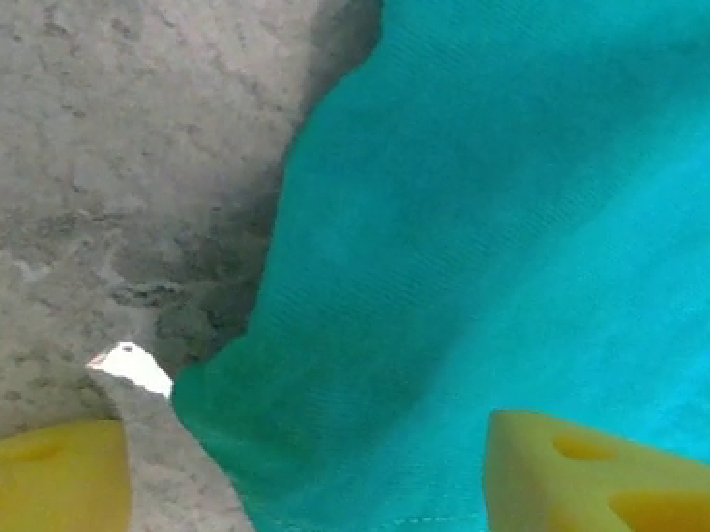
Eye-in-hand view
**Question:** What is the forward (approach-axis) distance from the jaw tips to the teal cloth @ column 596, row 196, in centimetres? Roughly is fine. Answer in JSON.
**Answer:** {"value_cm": 2}

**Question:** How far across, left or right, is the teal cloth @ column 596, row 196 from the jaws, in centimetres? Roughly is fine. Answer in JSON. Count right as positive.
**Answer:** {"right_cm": 4}

